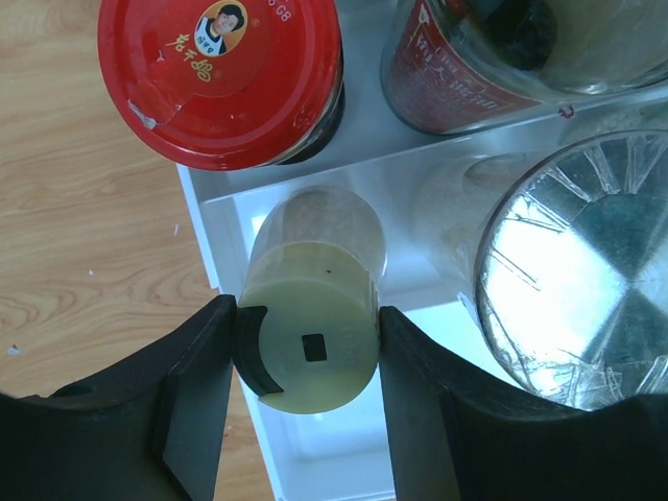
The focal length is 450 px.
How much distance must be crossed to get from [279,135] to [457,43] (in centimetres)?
4.9

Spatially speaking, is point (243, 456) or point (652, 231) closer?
point (652, 231)

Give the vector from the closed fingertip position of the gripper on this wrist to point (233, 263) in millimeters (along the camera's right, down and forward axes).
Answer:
(-48, -13, 106)

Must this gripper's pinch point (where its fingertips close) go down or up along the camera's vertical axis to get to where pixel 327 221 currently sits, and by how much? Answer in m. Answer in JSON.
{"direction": "up", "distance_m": 0.030}

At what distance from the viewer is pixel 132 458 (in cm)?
6.0

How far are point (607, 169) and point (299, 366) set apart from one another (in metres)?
0.09

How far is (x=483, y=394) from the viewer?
0.08 meters

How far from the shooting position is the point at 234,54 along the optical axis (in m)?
0.12

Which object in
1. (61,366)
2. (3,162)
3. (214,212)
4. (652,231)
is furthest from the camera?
(61,366)

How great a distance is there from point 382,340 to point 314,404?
2.8 centimetres

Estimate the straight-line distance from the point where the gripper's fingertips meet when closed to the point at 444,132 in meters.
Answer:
0.11

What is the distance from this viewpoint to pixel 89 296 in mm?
280

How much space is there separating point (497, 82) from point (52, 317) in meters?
0.30

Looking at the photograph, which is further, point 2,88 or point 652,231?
point 2,88

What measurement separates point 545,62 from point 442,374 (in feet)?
0.20

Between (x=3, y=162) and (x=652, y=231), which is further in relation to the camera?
(x=3, y=162)

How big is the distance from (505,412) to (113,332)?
0.28 meters

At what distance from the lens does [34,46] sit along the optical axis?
0.25 metres

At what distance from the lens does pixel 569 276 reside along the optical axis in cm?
10.6

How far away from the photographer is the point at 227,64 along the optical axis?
0.12 m

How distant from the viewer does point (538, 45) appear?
8.4 cm

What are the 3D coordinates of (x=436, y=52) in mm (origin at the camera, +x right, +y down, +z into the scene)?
(25, -48, 110)

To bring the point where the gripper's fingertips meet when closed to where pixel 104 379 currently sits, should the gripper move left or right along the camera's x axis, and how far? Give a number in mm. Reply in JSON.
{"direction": "left", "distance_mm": 33}

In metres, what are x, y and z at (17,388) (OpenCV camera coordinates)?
(-0.219, 0.096, 0.295)

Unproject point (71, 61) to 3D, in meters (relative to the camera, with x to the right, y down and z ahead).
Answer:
(-0.152, -0.110, 0.251)

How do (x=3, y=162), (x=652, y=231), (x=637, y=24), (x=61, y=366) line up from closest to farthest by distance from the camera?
(x=637, y=24) < (x=652, y=231) < (x=3, y=162) < (x=61, y=366)

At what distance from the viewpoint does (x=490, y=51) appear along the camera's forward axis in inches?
3.47
